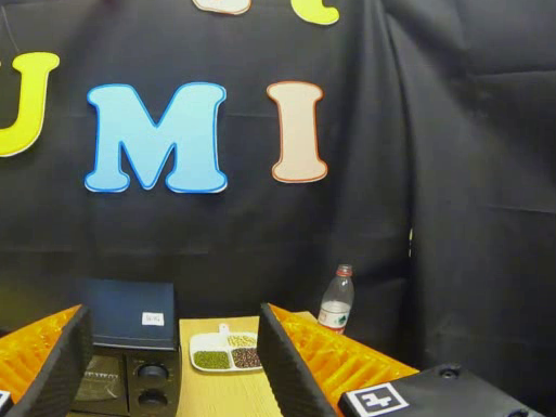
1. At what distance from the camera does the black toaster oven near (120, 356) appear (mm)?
369 mm.
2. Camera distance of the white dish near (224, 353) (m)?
0.616 m.
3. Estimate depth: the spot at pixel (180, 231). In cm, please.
85.1 cm.
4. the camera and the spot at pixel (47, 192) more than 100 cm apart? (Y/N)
N.
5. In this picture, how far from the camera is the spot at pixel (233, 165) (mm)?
887 mm.
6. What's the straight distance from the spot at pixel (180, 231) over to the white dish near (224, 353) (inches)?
14.8 in.
